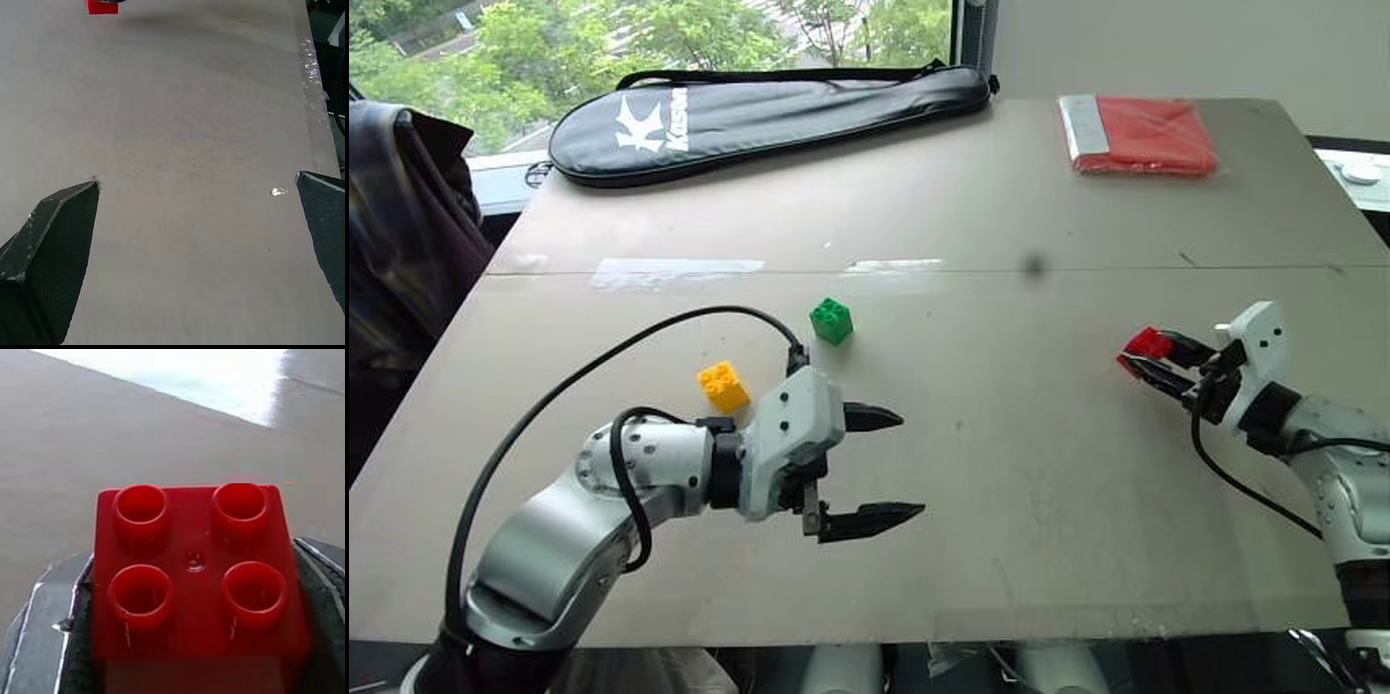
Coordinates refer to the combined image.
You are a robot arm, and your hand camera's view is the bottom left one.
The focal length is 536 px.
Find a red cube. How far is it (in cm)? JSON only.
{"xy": [195, 600], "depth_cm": 7.6}
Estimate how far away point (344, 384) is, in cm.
19.2
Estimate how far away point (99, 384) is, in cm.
19.3
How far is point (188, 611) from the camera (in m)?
0.07
